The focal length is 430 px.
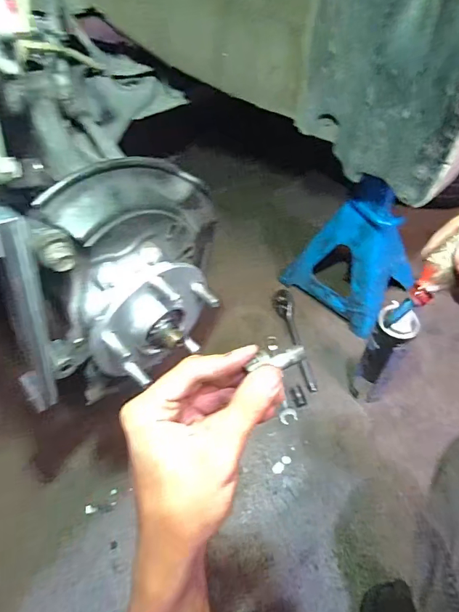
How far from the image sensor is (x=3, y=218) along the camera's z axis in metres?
0.33

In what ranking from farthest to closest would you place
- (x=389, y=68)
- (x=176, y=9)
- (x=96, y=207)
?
(x=176, y=9), (x=389, y=68), (x=96, y=207)

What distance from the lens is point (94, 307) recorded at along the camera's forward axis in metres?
0.42

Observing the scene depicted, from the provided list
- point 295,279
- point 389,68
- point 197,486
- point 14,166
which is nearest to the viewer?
point 197,486

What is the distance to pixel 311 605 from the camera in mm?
637

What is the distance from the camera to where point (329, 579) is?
0.65 m

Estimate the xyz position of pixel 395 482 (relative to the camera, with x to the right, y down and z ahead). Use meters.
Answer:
(0.288, 0.304, 0.733)

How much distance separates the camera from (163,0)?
608 mm

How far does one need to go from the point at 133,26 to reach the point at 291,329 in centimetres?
61.0

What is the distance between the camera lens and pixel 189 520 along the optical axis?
0.25m

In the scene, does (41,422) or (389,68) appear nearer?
(389,68)

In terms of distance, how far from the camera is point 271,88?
665 millimetres

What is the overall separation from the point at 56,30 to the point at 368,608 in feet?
2.72

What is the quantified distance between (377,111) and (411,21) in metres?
0.11

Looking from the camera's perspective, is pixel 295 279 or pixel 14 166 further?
pixel 295 279

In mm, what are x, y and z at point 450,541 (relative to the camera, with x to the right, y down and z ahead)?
(180, 191, 344)

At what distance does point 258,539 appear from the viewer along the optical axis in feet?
2.27

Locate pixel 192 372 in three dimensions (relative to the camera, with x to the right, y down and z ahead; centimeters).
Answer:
(-2.3, 4.2, 27.5)

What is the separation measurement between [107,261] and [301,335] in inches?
22.82

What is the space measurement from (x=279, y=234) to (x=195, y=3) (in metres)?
0.57

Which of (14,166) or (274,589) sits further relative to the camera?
(274,589)

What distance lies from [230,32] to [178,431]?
1.990 ft

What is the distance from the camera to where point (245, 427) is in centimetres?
25.9
